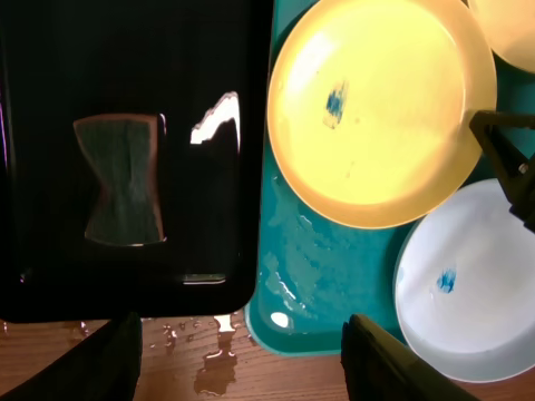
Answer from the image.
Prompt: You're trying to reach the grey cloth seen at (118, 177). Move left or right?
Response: left

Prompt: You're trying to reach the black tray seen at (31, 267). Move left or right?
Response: left

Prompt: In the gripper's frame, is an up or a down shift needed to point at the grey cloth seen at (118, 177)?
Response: Down.

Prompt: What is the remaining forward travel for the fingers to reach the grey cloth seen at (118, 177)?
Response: 15.7 centimeters.

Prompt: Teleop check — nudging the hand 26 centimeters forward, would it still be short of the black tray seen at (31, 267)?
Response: no

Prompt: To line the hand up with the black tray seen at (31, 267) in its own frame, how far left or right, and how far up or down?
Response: Left 16.2 centimeters and down 9.4 centimeters.

